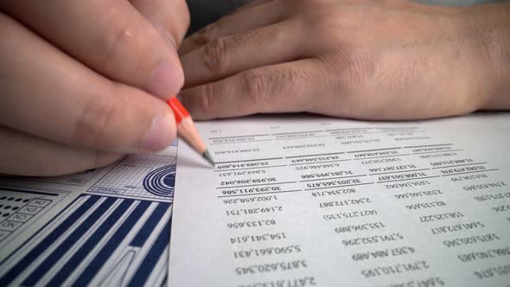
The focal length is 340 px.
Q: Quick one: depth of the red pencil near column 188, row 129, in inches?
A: Maybe 4.8 in.
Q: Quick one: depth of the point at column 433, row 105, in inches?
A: Maybe 6.7 in.
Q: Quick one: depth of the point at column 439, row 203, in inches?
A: Maybe 4.5 in.
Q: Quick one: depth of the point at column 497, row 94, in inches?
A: Maybe 7.0 in.
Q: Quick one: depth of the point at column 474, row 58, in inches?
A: Maybe 6.9 in.
